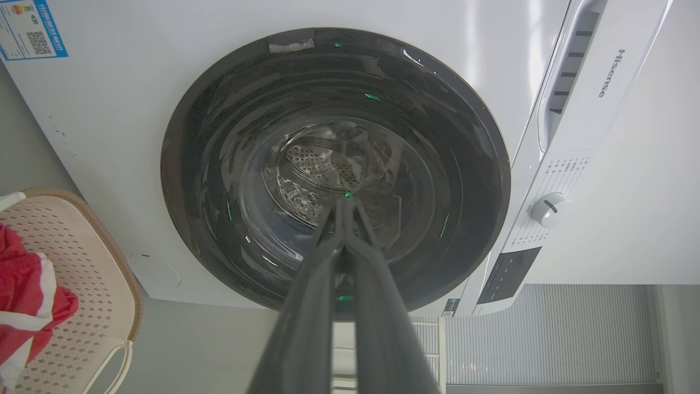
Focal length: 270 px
- Say whether the spot at (367, 170) is located less than 11 inches from the camera that shot this.
- no
- I need to know: is the white front-loading washing machine at (109, 109) over 8.5 inches from the camera?
- yes
- From this vantage point, how far off is the spot at (445, 287)?
- 18.1 inches
- Along the viewing direction, how far away is the spot at (478, 263)?
- 17.0 inches
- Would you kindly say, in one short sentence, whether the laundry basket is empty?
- No, there is red and white fabric in it.
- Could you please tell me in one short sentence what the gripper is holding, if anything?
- The gripper does not appear to be holding anything.
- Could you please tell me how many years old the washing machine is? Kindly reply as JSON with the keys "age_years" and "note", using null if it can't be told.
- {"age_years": null, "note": "The machine's age can't be told from the photo."}
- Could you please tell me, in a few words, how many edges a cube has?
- Twelve edges
